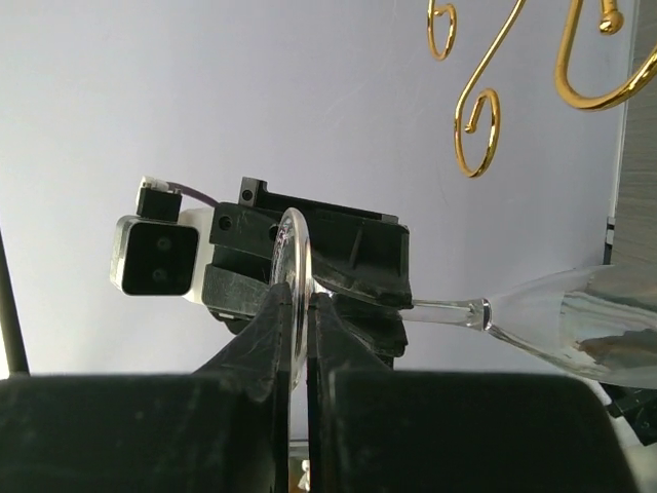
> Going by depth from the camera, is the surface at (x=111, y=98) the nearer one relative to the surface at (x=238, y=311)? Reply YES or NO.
NO
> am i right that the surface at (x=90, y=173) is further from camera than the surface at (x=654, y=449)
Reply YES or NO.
YES
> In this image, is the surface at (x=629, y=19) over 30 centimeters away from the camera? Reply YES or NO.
YES
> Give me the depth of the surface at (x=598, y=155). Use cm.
70.0 centimeters or so.
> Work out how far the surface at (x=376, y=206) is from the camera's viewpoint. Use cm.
The camera is 69.9 centimeters from the surface at (x=376, y=206).
